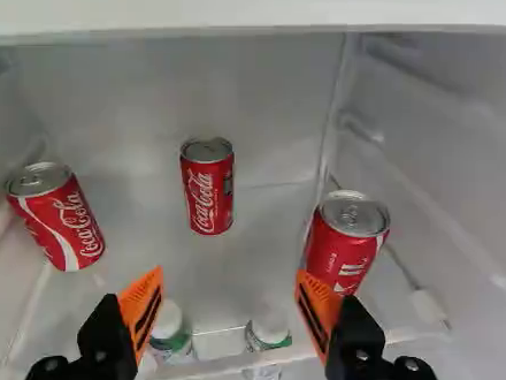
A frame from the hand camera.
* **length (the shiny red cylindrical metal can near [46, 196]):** 0.111 m
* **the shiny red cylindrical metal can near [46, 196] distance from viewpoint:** 0.234 m
